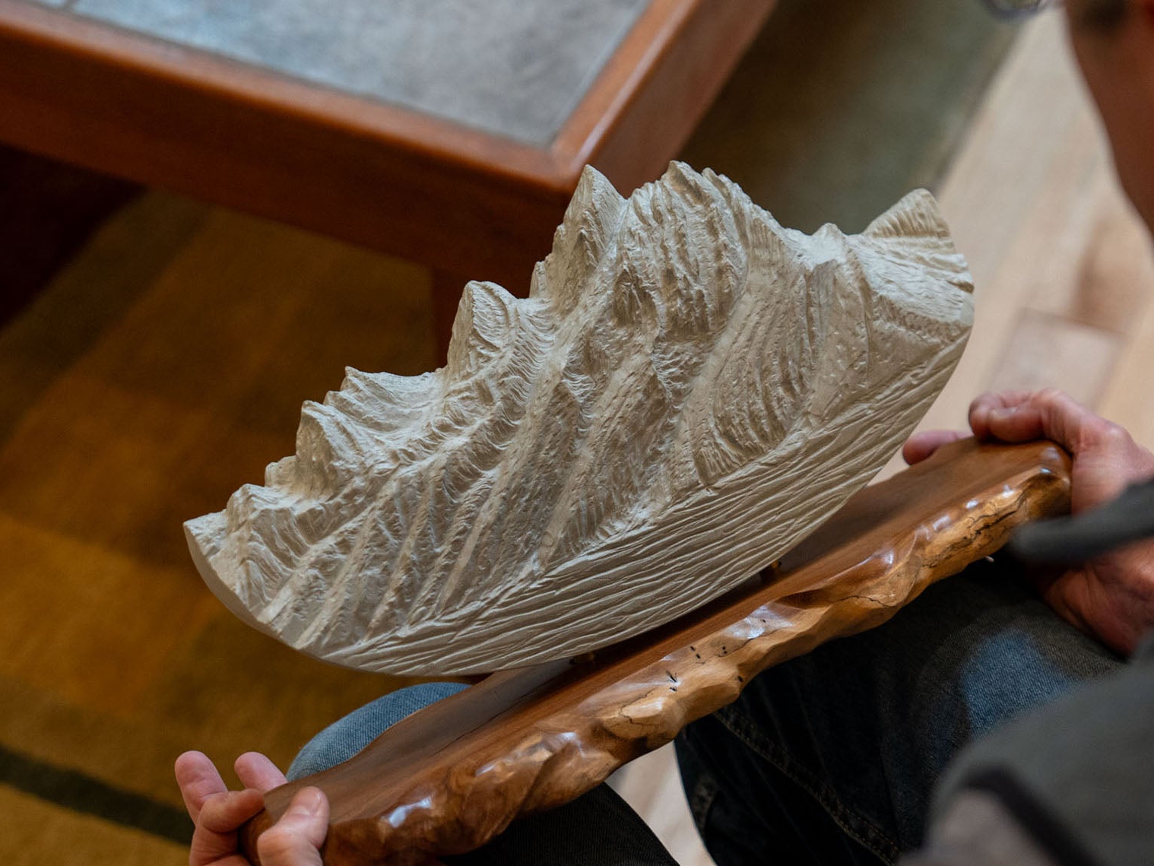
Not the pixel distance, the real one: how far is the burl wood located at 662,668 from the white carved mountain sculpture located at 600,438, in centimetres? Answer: ~12.2 centimetres.
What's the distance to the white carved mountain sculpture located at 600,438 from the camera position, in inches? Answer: ~38.9 inches.
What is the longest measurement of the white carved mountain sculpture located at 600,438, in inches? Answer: ~16.2 inches.
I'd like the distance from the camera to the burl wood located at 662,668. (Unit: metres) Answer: ~0.998 metres.
